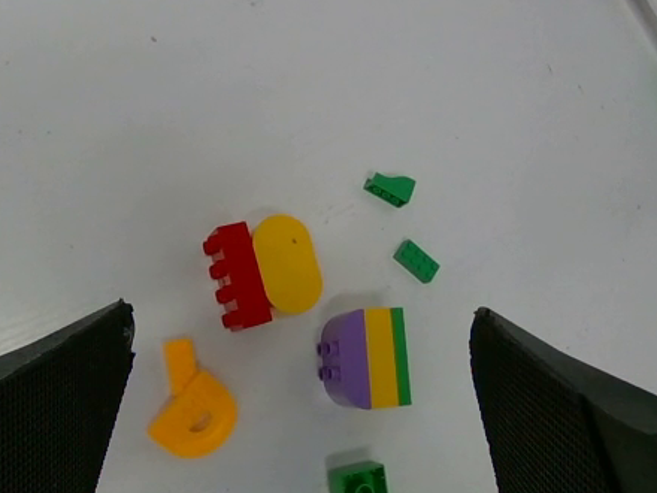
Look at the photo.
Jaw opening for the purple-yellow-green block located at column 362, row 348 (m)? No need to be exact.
0.06 meters
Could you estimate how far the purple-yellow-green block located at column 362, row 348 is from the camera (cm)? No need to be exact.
37 centimeters
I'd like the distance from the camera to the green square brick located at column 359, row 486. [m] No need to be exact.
0.36 meters
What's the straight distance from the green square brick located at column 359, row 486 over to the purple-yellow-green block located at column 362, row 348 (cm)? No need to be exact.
9 centimeters
